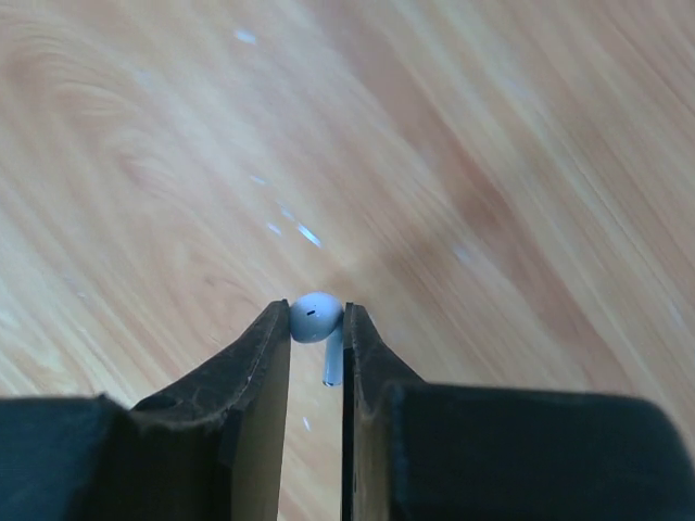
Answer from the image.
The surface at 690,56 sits 14.1 cm from the camera.
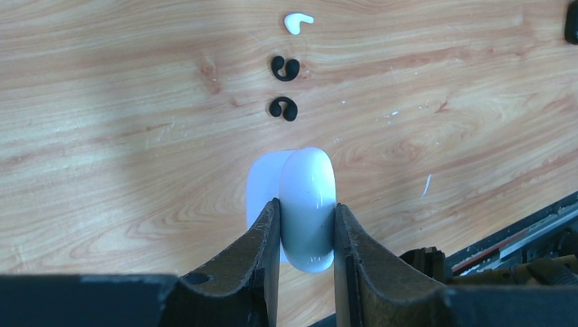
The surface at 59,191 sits 28.6 cm from the camera.
